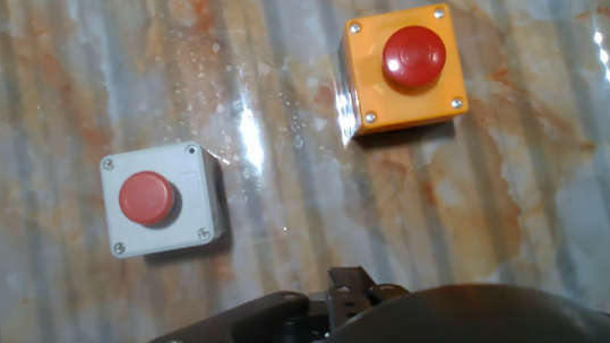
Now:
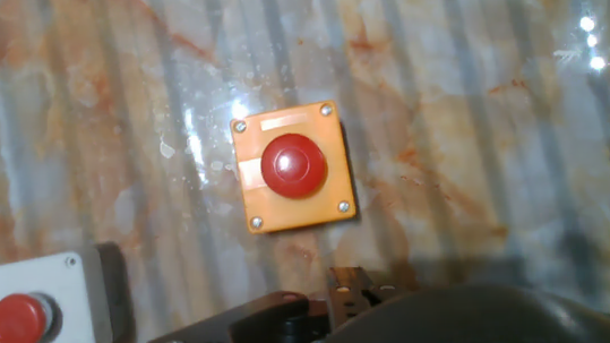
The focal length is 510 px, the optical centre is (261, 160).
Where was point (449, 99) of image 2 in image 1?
[538, 23]
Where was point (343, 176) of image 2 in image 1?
[457, 74]
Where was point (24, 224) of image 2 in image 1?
[122, 136]
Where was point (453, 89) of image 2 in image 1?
[541, 15]
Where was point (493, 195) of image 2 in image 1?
[581, 113]
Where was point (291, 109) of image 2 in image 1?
[405, 11]
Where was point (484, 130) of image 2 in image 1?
[572, 52]
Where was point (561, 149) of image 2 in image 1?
out of view
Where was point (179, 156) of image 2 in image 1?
[276, 73]
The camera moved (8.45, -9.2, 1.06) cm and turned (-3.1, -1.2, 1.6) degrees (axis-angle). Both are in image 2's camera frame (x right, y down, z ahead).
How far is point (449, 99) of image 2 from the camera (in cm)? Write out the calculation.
Match in image 1: (538, 23)
Lens distortion: small
With the camera's turn undone = (538, 23) rotated by (3.1, 1.2, -1.6) degrees = (552, -17)
Parallax in y = -17 − 99 = -116 px
Pixels from centre = -17 − 160 = -177 px
Depth = (focal length × move down − pixels from centre × move ahead) / parallax = (510 × (-9.2) − (-177) × 1.06) / (-116) = (-4692 − (-187.62)) / (-116) = -4504.38 / (-116) = 38.8 cm
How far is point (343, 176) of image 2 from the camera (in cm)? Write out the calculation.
Match in image 1: (457, 74)
Lens distortion: small
With the camera's turn undone = (457, 74) rotated by (3.1, 1.2, -1.6) degrees = (469, 39)
Parallax in y = 39 − 176 = -137 px
Pixels from centre = 39 − 160 = -121 px
Depth = (focal length × move down − pixels from centre × move ahead) / parallax = (510 × (-9.2) − (-121) × 1.06) / (-137) = (-4692 − (-128.26)) / (-137) = -4563.74 / (-137) = 33.3 cm
